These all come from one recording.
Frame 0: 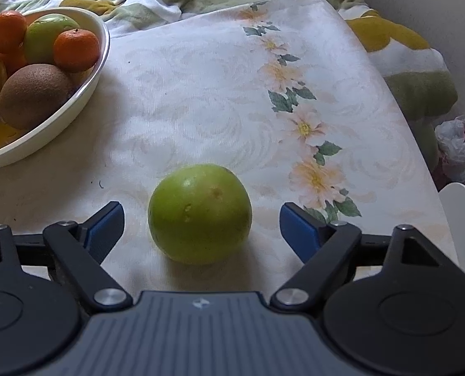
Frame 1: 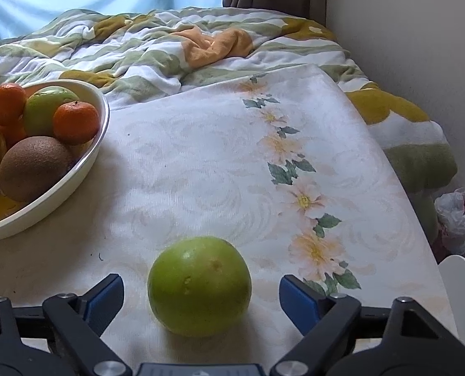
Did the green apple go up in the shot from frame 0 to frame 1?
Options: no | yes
no
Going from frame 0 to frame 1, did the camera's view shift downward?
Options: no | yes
no
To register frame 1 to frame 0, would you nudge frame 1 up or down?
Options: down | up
up
